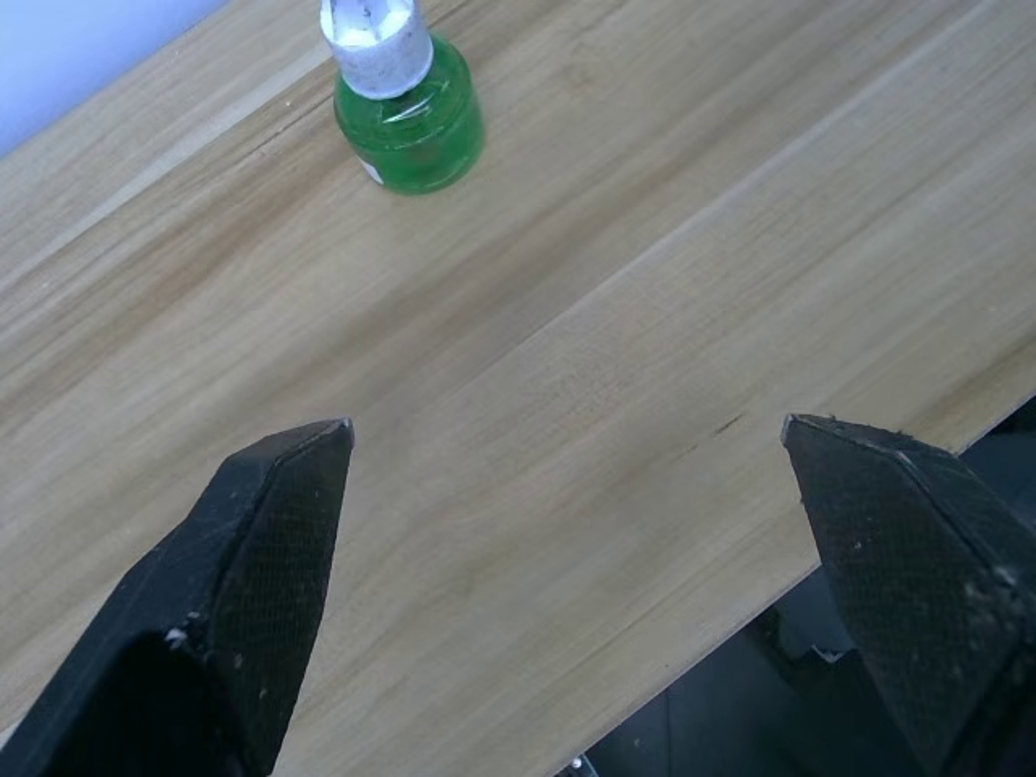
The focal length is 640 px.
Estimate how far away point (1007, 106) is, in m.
0.200
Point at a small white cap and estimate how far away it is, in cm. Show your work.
Pixel: (379, 39)
Opposite edges: (332, 50), (431, 50)
Apparent span = 431 - 332 = 99 px
Physical span ~ 2.6 cm
Depth = focal length * physical span / apparent span = 640 * 2.6 / 99 = 16.8 cm
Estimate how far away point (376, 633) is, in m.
0.182
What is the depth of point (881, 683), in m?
0.075
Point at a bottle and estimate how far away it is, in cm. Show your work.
Pixel: (408, 114)
Opposite edges: (334, 102), (472, 81)
Apparent span = sqrt((472 - 334)**2 + (102 - 81)**2) = 140 px
Physical span ~ 4.1 cm
Depth = focal length * physical span / apparent span = 640 * 4.1 / 140 = 18.7 cm
